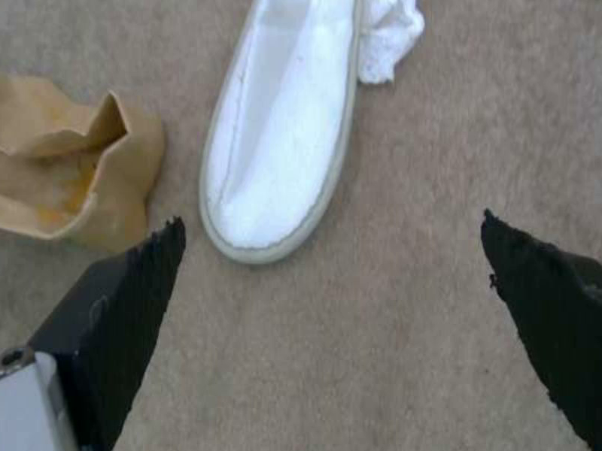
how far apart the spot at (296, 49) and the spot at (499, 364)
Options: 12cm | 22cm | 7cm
22cm
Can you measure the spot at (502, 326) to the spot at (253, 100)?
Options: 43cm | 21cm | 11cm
21cm
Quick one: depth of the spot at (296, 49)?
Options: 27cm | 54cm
27cm
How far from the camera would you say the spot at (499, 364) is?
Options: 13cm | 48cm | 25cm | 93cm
25cm
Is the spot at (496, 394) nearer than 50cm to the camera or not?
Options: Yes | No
Yes
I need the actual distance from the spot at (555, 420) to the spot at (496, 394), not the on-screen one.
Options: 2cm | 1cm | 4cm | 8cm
4cm
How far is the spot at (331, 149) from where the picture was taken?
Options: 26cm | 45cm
26cm
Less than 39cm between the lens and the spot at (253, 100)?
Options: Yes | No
Yes
